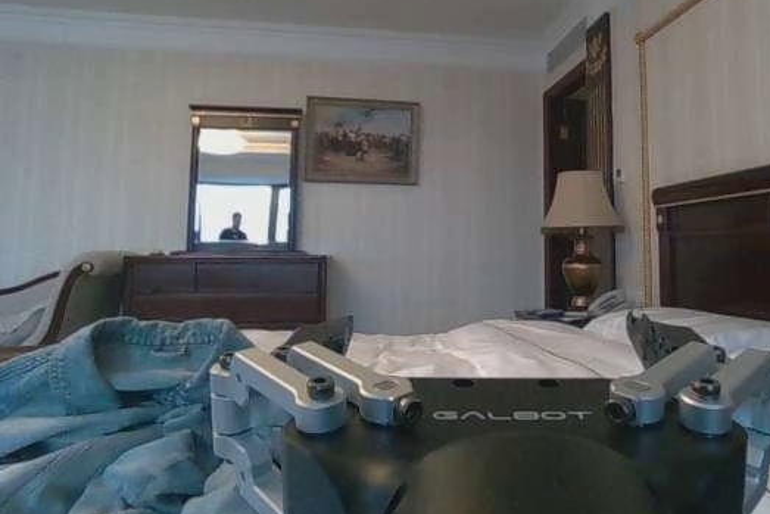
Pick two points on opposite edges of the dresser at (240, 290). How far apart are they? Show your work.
Physical size ≈ 115.5 cm
Edge pixels: (124, 290), (326, 290)
Size in pixels = 326 - 124 = 202 px
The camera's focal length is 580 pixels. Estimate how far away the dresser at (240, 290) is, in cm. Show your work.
Depth = focal length * physical size / size in pixels = 580 * 115.5 / 202 = 331.6 cm
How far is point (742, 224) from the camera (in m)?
2.043
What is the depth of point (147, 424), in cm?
68.4
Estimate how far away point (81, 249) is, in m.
3.733
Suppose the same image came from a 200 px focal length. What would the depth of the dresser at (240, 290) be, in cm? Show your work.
Depth = focal length * physical size / size in pixels = 200 * 115.5 / 202 = 114.4 cm
